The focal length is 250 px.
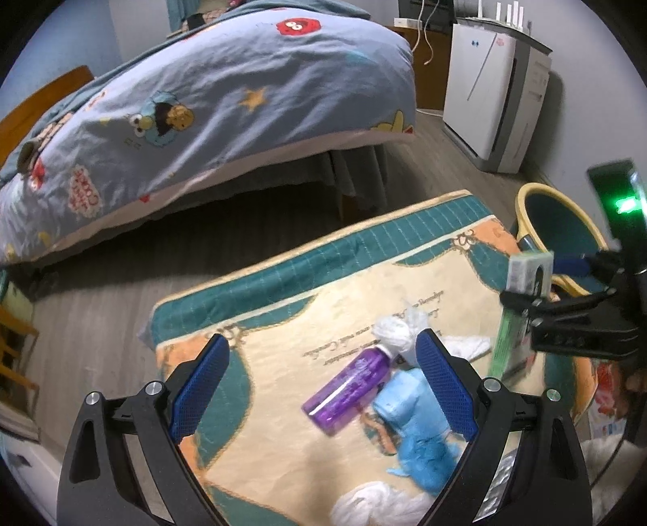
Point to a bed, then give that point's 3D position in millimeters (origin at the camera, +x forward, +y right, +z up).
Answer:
[227,101], at (338, -168, 288)

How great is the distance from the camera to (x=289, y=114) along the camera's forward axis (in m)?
0.345

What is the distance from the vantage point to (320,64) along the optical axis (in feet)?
0.959

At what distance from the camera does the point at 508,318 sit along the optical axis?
0.167m

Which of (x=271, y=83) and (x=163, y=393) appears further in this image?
(x=271, y=83)

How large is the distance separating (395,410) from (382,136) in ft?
1.240

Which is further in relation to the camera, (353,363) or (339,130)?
(339,130)

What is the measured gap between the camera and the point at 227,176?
425mm

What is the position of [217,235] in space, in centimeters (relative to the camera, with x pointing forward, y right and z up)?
(66.3, -30.5, 9.2)

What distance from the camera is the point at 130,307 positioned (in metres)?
0.547

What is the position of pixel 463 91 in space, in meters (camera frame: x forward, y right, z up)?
(0.701, 0.564, 0.711)

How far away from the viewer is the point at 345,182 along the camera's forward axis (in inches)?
19.32

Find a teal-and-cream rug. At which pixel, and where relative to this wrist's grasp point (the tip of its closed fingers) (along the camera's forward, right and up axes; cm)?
(291, 275), offset (15.5, -3.7, 2.5)

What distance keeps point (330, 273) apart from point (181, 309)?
19.1 centimetres

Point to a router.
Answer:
(515, 13)

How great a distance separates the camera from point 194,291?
0.930ft

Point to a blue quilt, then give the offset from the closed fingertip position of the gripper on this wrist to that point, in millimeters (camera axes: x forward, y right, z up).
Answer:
(251, 73), offset (178, -121, 359)

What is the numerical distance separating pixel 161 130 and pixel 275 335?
44.4cm

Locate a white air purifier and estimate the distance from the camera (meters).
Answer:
(489, 93), 0.558 meters

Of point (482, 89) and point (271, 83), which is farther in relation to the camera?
point (482, 89)

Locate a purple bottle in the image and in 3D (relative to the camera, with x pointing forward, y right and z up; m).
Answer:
[347,388], at (0.197, 0.020, -0.105)

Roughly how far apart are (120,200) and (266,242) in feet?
1.321

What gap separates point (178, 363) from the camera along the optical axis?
0.237 m
